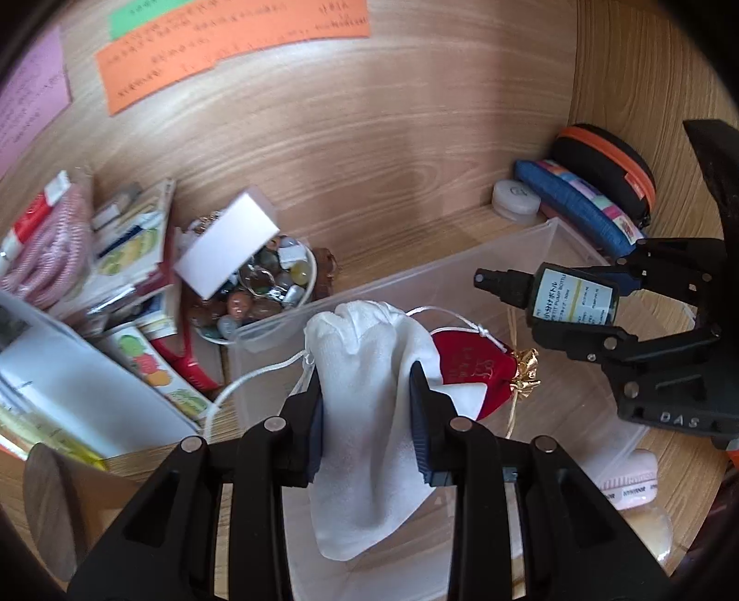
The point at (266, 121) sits 17.6 centimeters from the camera.
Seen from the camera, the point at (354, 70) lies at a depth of 17.3 centimeters.
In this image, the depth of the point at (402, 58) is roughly 17.6 centimeters.
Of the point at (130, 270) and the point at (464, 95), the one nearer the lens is the point at (130, 270).
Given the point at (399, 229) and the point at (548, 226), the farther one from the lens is the point at (399, 229).
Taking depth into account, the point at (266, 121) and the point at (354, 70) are 8.2 centimeters apart.
